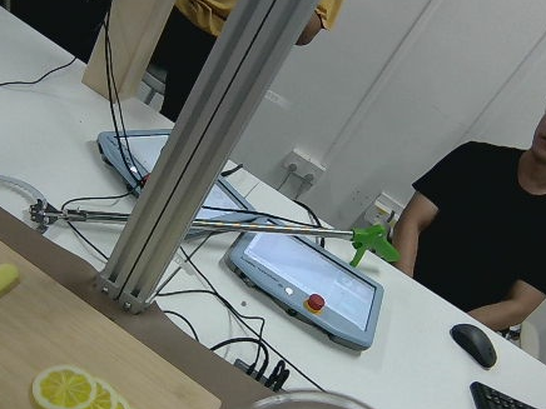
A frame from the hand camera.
Question: Distance from camera: which is greater, the point at (396, 66) or the point at (127, 84)?
Answer: point at (396, 66)

Question: Distance from camera: which is greater, the point at (348, 66) or the point at (14, 120)?
Answer: point at (348, 66)

Question: Distance from camera: which is greater, the point at (535, 59) or the point at (187, 45)?
Answer: point at (535, 59)

